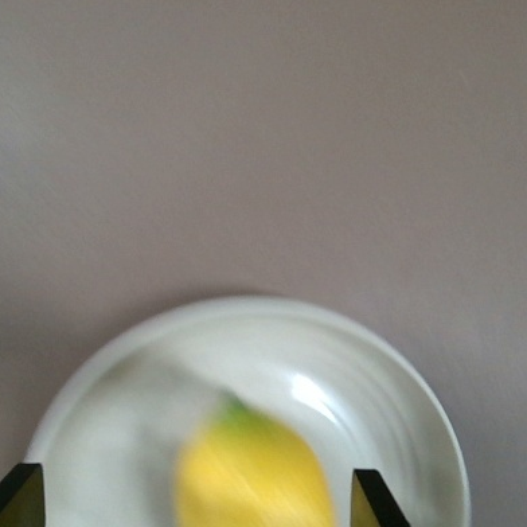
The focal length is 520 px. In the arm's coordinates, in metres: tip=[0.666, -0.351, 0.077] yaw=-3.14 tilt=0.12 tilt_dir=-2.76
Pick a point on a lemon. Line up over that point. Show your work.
Lemon: at (256, 512)
Going straight down, the gripper lands at: (195, 468)
Gap right in the picture ~ 0.020 m
Gap up in the picture ~ -0.012 m
Picture right, in the arm's axes = (cos(yaw), sin(yaw)) = (cos(-3.14), sin(-3.14)) = (-1.000, -0.002)
Picture up, in the arm's axes = (-sin(yaw), cos(yaw)) = (0.002, -1.000)
Move = gap right * picture right + gap up * picture up = 0.020 * (-1.000, -0.002) + (-0.012) * (0.002, -1.000) = (-0.020, 0.012) m
Target = tip + move = (0.666, -0.351) + (-0.020, 0.012) = (0.646, -0.339) m
Length of the move = sqrt((-0.020)**2 + 0.012**2) = 0.023 m
Lined up before moving (within 0.02 m)? 0.023 >= 0.02, so no
